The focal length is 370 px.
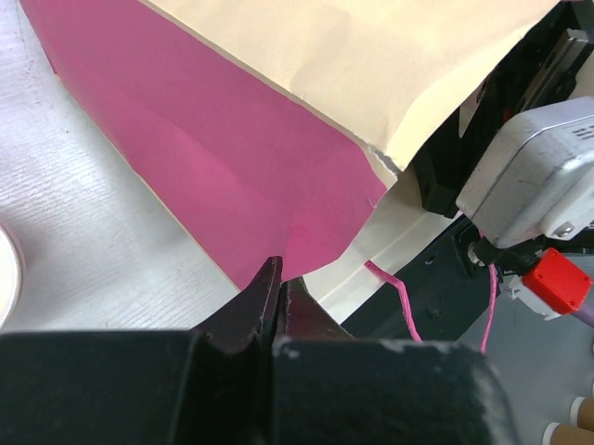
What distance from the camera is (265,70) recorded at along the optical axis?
0.344ft

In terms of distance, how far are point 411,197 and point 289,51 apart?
0.369 metres

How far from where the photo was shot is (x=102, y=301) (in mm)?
279

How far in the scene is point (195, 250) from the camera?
316 mm

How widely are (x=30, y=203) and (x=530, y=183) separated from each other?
0.300 meters

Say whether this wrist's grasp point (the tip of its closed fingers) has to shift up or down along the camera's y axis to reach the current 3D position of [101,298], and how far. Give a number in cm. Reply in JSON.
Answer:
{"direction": "down", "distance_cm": 3.8}

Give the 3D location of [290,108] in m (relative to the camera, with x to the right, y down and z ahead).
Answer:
(-0.001, -0.034, 0.104)

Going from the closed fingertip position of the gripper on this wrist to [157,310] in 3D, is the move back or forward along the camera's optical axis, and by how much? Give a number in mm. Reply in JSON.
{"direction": "forward", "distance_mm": 149}

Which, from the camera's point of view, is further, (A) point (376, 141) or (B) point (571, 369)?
(B) point (571, 369)

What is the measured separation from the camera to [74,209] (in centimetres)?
27.1

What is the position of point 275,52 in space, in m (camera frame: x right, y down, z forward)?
(-0.006, -0.050, 0.105)

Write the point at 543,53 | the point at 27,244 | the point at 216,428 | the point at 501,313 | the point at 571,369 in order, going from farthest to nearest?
1. the point at 571,369
2. the point at 501,313
3. the point at 27,244
4. the point at 543,53
5. the point at 216,428

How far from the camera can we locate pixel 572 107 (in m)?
0.120

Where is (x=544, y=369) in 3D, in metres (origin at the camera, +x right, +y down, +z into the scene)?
(0.414, 0.237, 0.598)

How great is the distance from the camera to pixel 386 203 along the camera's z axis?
424mm

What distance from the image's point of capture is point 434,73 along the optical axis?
0.091 metres

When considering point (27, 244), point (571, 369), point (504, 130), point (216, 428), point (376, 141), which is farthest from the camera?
point (571, 369)

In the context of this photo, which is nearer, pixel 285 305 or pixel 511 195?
pixel 285 305

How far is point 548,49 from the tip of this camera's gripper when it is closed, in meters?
0.155

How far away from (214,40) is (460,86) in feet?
0.249

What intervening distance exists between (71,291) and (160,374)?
0.286m

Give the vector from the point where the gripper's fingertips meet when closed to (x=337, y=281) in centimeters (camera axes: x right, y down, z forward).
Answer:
(5.0, 4.1, 24.1)

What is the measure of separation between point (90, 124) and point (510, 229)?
0.949ft

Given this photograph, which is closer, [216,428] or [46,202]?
[216,428]

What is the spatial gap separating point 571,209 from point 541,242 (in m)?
0.019

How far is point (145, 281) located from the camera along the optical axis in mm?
295

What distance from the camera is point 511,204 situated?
12.4 centimetres
